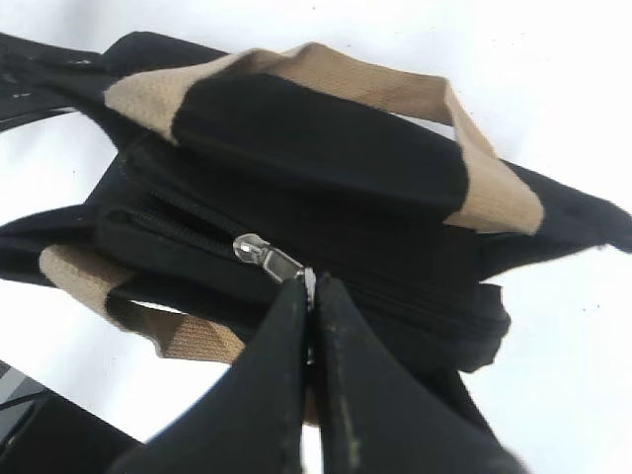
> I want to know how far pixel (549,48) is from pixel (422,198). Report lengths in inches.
Around 9.3in.
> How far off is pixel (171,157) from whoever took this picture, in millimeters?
Around 165mm.
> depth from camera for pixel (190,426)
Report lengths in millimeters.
Around 64mm.
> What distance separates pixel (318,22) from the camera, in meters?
Around 0.337m.
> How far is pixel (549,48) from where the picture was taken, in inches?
Around 13.1in.
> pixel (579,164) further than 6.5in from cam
Yes.
